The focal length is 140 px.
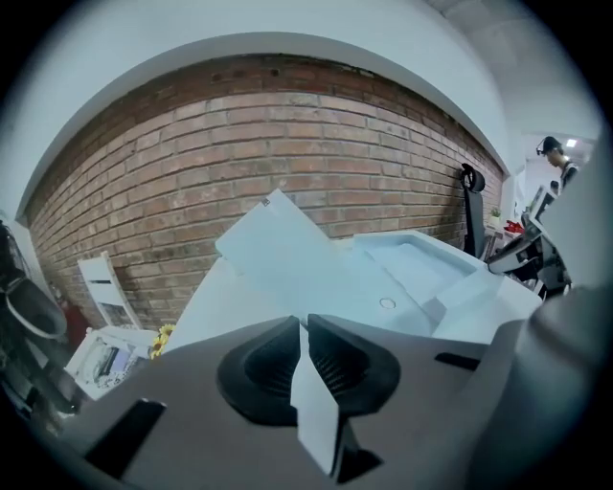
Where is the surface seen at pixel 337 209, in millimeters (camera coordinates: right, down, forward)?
(127, -130, 503)

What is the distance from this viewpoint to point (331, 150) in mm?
431

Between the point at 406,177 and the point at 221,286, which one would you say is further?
the point at 406,177

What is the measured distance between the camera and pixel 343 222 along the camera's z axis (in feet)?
1.724

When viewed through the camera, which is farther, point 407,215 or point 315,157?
point 407,215

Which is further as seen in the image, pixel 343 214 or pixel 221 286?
pixel 343 214

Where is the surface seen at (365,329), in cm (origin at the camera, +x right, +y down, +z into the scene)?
(3.9, 5.3, 7.8)

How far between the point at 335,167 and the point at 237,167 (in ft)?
1.053

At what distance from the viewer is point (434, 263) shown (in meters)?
0.291

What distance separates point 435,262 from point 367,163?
406 mm

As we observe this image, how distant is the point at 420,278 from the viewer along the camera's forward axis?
0.260m

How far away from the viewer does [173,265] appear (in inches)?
16.85

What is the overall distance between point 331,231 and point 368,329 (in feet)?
1.526

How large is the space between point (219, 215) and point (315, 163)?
0.354 meters

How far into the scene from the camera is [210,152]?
35.2 centimetres

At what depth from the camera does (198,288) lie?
0.294m

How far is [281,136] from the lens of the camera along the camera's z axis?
0.384m

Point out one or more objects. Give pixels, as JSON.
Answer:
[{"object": "cover", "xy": [288, 254]}]
